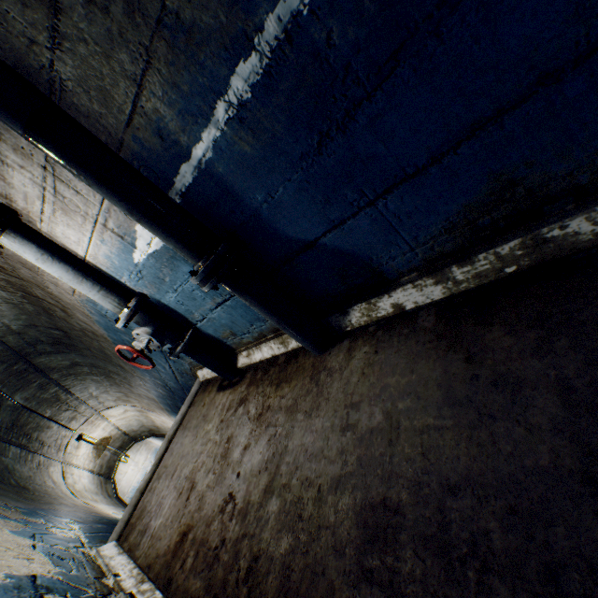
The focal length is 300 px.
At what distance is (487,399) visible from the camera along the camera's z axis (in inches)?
41.5

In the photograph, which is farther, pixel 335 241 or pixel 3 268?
pixel 3 268

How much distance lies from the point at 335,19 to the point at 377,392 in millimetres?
1430

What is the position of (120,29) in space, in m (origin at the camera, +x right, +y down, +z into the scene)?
(-0.65, -0.98, 1.08)

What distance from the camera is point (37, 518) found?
281 centimetres

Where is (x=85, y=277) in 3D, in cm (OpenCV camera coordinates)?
(-166, -17, 233)

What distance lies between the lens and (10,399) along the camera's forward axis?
3832 mm

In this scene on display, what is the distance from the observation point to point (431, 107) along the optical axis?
986mm

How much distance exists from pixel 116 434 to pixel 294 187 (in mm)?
7287

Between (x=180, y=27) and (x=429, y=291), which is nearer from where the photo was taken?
(x=180, y=27)

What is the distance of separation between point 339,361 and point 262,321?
74cm

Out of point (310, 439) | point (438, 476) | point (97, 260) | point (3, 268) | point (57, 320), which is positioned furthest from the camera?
point (57, 320)

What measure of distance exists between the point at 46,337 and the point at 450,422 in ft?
15.3

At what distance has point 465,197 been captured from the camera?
3.83ft

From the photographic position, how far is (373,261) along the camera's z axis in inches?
60.5

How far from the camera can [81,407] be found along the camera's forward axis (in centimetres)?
519

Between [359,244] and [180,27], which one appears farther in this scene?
[359,244]

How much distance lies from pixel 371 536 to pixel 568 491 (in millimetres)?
632

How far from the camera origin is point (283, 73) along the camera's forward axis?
1.04 metres

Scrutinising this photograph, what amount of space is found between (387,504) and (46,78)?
88.3 inches

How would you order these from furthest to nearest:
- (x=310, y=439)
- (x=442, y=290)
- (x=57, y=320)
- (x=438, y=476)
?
1. (x=57, y=320)
2. (x=310, y=439)
3. (x=442, y=290)
4. (x=438, y=476)

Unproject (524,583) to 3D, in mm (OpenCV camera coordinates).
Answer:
(552, 696, 731)

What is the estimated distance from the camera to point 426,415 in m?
1.19
